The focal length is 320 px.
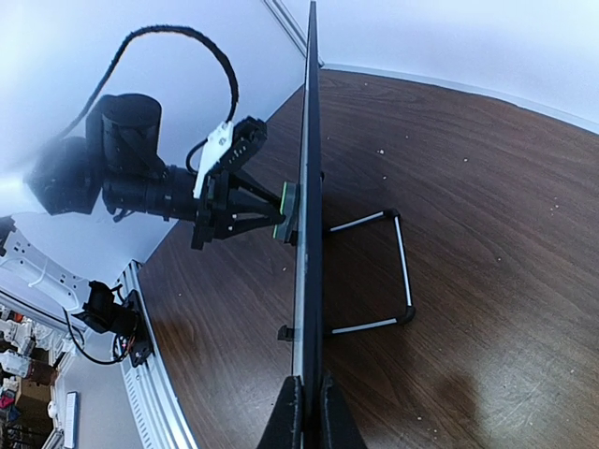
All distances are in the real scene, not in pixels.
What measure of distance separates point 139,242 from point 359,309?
0.649m

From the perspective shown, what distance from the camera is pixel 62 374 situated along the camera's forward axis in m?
0.714

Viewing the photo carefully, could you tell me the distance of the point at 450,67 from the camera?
46.7 cm

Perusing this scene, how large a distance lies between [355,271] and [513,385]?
0.241 m

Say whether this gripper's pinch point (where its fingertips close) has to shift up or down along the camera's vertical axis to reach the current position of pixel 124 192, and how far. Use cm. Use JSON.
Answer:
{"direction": "up", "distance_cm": 8.5}

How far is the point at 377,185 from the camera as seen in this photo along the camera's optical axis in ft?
1.512

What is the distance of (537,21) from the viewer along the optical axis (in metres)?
0.268

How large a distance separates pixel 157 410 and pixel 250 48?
81.8 centimetres

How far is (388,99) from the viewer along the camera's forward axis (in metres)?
0.550

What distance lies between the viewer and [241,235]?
57.0 centimetres

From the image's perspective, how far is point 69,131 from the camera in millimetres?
544

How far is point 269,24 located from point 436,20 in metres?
0.462

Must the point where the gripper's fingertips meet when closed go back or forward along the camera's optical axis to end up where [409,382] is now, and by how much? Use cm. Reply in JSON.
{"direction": "forward", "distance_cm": 20.5}

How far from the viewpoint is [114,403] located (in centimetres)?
51.8

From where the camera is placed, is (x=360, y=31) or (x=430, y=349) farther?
(x=360, y=31)

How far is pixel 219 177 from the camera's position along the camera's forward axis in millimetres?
322

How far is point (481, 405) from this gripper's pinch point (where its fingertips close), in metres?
0.262

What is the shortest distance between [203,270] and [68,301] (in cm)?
27.0

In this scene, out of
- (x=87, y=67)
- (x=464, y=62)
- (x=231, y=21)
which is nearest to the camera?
(x=464, y=62)

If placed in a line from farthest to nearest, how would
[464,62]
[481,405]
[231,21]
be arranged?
[231,21]
[464,62]
[481,405]

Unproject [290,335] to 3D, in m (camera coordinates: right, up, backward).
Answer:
(-0.018, -0.147, -0.398)

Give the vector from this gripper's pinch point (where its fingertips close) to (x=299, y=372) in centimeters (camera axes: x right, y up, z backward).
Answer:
(-0.3, 0.9, 0.4)

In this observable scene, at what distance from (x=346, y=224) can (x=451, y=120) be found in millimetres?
239

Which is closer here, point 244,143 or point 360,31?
point 244,143

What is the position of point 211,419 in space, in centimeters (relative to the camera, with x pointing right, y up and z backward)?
(-13.7, -29.1, -39.3)

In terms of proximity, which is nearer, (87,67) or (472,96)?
(472,96)

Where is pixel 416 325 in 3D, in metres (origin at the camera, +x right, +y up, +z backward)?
(0.125, -0.115, -0.327)
